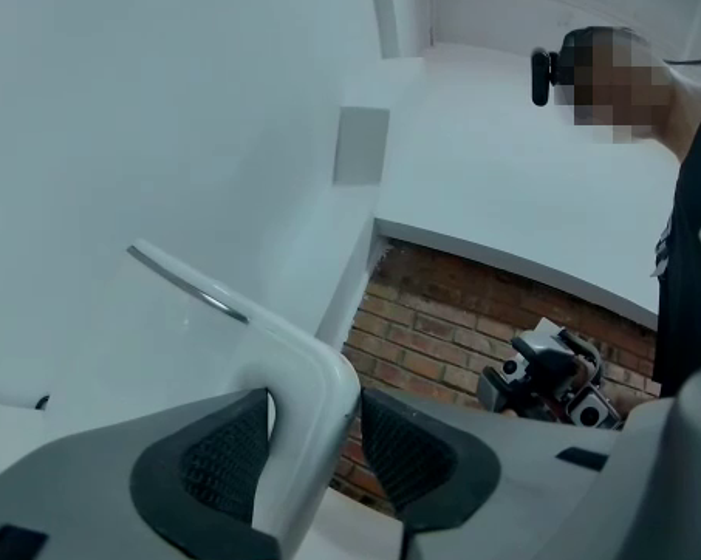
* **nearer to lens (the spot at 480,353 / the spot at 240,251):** The spot at 240,251.
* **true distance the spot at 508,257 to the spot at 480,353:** 11in.
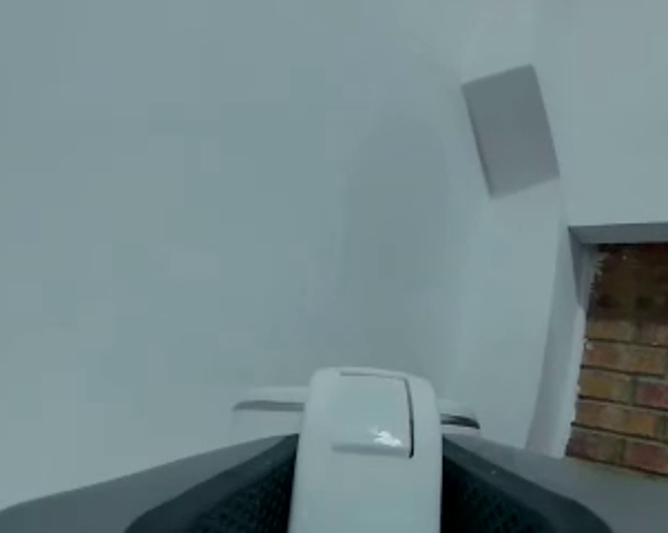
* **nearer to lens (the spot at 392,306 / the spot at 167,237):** The spot at 167,237.
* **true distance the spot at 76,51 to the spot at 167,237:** 7in.
